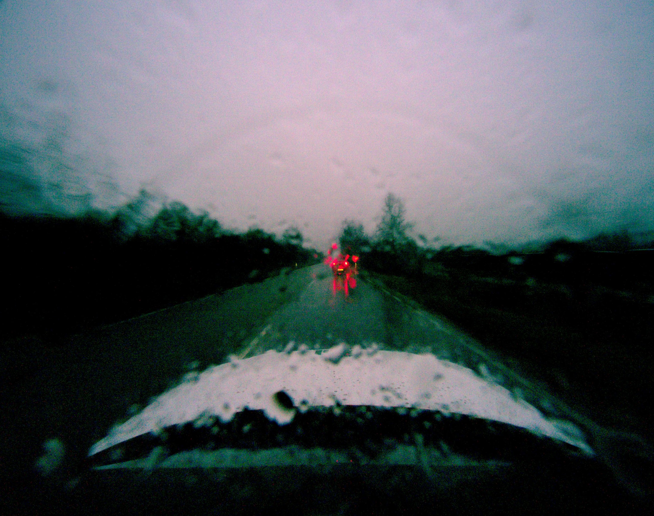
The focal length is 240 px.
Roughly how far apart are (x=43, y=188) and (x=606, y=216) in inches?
734

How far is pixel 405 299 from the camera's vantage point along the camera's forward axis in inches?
364

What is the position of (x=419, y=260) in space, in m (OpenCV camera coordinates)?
(7.59, 0.35, 21.10)

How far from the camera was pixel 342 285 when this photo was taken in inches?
895

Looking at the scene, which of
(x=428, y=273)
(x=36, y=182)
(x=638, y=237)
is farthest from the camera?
(x=428, y=273)

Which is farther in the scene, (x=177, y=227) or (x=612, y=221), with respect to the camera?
(x=177, y=227)

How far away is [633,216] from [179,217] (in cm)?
2404

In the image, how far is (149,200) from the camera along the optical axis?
58.0 feet

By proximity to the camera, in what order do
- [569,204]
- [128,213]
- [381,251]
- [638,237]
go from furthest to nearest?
[381,251], [128,213], [569,204], [638,237]

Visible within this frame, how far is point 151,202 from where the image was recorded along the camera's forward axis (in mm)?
17653

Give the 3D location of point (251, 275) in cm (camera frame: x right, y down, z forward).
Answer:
(-778, 178, 2365)

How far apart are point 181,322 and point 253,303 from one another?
100 inches

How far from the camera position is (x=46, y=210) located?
9.25 meters

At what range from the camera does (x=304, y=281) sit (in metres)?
15.6

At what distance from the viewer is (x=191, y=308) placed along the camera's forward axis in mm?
7875

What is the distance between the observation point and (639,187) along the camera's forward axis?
613 centimetres

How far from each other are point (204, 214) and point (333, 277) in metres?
12.6

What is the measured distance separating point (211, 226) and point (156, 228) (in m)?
4.70

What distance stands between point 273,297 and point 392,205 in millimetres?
25172

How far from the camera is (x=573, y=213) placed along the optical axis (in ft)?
23.6

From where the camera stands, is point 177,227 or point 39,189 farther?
point 177,227

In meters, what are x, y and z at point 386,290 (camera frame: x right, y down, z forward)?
(2.57, 1.59, 11.54)

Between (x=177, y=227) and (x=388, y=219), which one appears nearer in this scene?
(x=177, y=227)
